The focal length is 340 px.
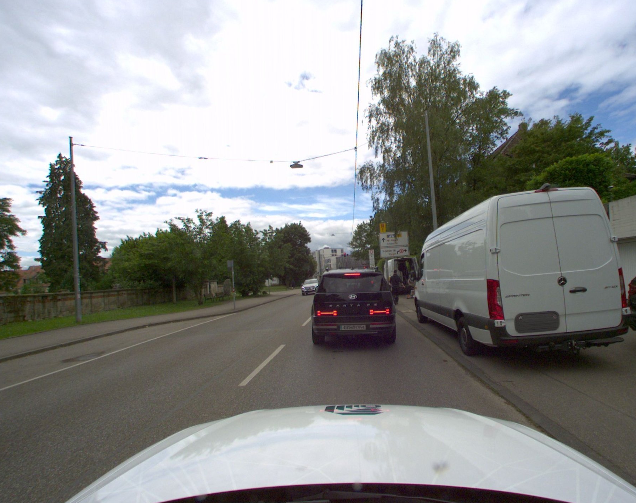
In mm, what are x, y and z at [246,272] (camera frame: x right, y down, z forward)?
(-6782, 2087, 34156)

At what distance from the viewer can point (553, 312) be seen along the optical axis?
4.47 m

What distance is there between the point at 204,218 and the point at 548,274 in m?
22.3

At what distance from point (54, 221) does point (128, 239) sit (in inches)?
926

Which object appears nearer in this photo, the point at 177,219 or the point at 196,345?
the point at 196,345

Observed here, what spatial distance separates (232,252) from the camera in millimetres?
34336

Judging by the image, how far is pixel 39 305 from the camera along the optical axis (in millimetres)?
18190

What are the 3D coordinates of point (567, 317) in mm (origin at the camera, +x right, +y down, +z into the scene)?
(3531, 908, 4497)

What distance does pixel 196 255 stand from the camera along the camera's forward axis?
76.4ft

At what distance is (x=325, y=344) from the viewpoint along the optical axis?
7177 millimetres

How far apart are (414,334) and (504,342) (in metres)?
4.04

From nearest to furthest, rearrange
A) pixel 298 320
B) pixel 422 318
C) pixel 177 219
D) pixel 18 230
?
1. pixel 422 318
2. pixel 298 320
3. pixel 177 219
4. pixel 18 230

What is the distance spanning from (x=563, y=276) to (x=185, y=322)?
14850 mm

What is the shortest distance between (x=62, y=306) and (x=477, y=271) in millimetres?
21679

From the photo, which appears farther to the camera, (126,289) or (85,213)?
(85,213)

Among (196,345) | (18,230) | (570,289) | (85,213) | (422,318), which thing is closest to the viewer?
(570,289)

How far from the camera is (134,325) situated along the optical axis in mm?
14815

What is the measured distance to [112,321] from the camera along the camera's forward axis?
16773mm

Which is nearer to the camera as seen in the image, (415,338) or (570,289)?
(570,289)

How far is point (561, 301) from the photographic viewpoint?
178 inches

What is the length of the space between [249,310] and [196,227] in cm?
801

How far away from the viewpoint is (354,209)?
24.4 metres

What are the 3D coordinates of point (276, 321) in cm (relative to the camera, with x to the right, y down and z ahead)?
(-144, 251, 1246)
